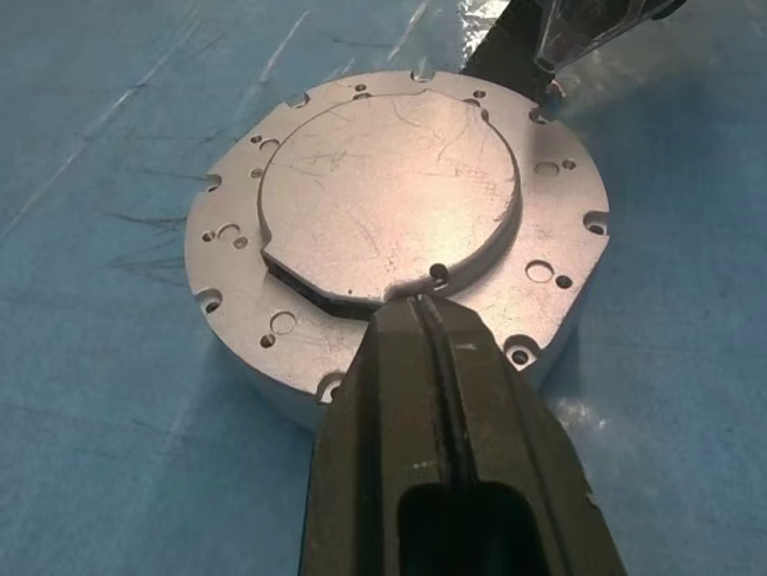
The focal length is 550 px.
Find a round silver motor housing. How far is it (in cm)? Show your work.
Position in the image: (385, 186)
Opposite edges: (189, 276), (606, 202)
Size in the image = sqrt((606 - 189)^2 + (276 - 202)^2) = 424 px
Physical size ≈ 9.3 cm
Depth = focal length * physical size / size in the image = 550 * 9.3 / 424 = 12.1 cm
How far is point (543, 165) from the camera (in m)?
0.126
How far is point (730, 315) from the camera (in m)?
0.134
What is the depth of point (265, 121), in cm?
14.9
